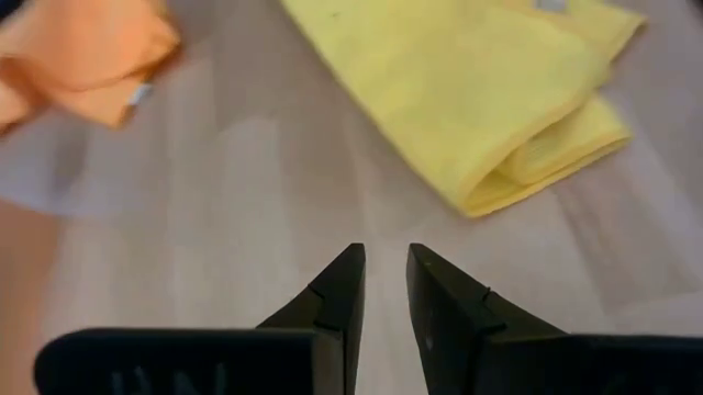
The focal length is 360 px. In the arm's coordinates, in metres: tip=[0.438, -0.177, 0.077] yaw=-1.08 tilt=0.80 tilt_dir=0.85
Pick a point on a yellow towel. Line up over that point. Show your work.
Yellow towel: pixel (482, 99)
Where the gripper would land: (430, 294)
Offset right in the image ≈ 0.038 m
Offset up in the image ≈ 0.088 m
Image right, in the arm's axes = (cos(yaw), sin(yaw)) = (cos(-1.08), sin(-1.08)) = (0.471, -0.882)
Image up, in the arm's axes = (-sin(yaw), cos(yaw)) = (0.882, 0.471)
Move = offset right × image right + offset up × image up = 0.038 × (0.471, -0.882) + 0.088 × (0.882, 0.471) = (0.096, 0.008) m
Goal = tip + move = (0.438, -0.177) + (0.096, 0.008) = (0.534, -0.169) m
Distance to move = √(0.096² + 0.008²) = 0.096 m
Lined up already (within 0.02 m)? 0.096 ≥ 0.02, so no
